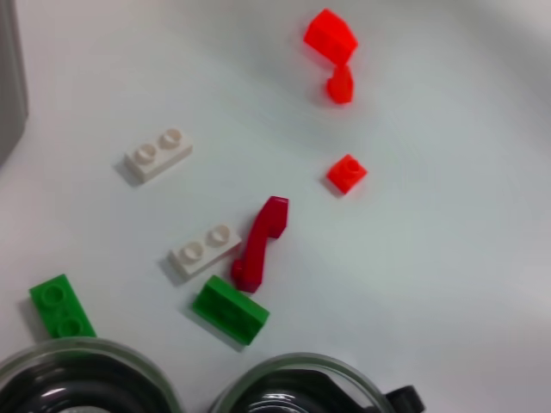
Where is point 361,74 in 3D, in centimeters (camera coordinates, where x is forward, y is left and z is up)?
(34.1, -5.9, 8.8)

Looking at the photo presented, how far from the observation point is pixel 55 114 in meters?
0.273

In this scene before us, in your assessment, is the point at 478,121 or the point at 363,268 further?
the point at 478,121

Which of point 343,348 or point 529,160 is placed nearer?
point 343,348

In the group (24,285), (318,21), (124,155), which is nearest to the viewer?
(24,285)

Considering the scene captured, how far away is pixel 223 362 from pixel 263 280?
45 mm

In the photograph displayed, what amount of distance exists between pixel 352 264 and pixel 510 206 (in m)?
0.117

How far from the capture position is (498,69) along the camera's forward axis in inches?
14.85

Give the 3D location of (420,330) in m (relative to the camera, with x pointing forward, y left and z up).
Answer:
(0.271, -0.077, -0.062)

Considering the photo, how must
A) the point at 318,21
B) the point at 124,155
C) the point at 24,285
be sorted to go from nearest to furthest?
the point at 24,285
the point at 124,155
the point at 318,21

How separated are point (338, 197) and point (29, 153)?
16.2 cm

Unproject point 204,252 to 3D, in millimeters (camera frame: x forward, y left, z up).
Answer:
(248, 31, -20)

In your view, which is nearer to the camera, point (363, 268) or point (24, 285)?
point (24, 285)

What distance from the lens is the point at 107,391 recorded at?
0.655ft

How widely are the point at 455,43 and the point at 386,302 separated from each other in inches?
8.28

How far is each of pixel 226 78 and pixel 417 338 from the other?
0.181 metres

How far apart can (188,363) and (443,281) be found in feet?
0.472

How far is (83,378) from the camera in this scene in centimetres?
19.8

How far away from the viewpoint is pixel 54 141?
10.46 inches

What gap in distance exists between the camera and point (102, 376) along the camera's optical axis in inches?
7.85

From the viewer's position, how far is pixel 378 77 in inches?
13.54

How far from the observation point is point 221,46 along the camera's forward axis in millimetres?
322

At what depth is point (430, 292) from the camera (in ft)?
0.926
